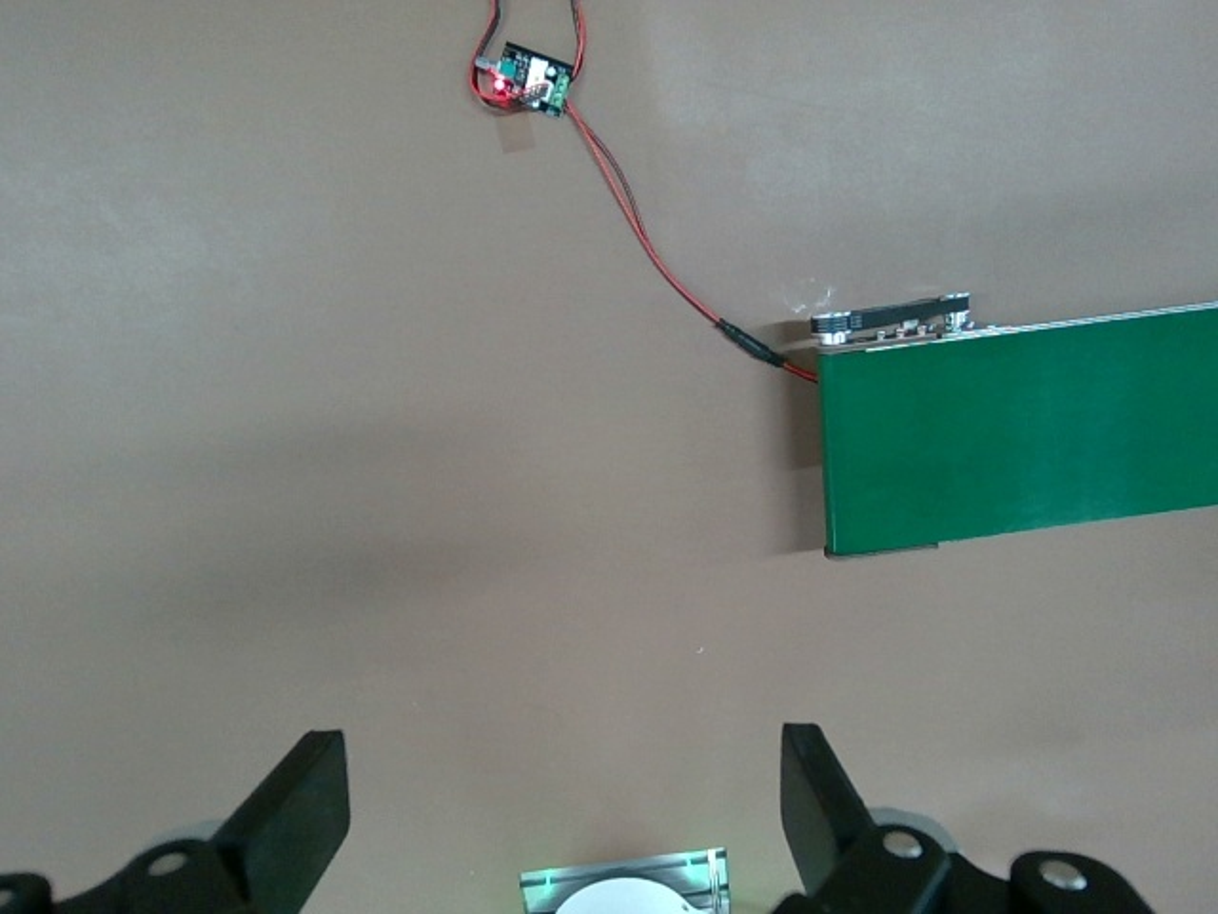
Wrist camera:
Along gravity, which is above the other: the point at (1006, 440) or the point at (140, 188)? the point at (1006, 440)
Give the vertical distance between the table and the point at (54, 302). around 0.000 meters
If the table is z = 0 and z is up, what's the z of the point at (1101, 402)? around 0.073 meters
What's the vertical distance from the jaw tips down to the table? around 0.426 meters
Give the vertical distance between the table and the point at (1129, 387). around 0.073 meters
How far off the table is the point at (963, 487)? around 0.072 meters
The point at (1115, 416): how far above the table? around 0.073 meters
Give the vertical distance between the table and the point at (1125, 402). around 0.073 meters
